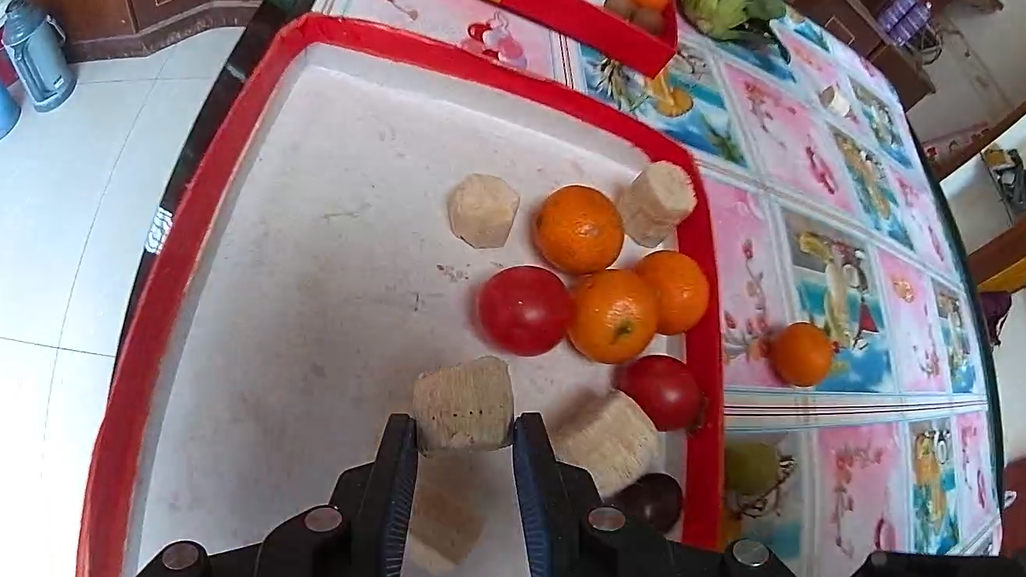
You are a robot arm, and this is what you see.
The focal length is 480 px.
What's the depth of the beige cut cane chunk located at x=463, y=405 in this frame, in cm? Roughly is fine. Reply in plain English.
Answer: I'd say 11 centimeters.
Compute the norm of the vector from the beige cut cane chunk located at x=463, y=405 to the green fruit located at x=753, y=465. Measure in cm. Roughly is fine. Reply in plain English.
Answer: That's roughly 15 centimeters.
Say the depth of the green fruit located at x=753, y=465. Measure in cm. Roughly is fine. Reply in plain English.
Answer: The camera is 17 centimeters from the green fruit located at x=753, y=465.
Check whether the width of the beige cut cane chunk located at x=463, y=405 is under 5 centimeters.
Answer: yes
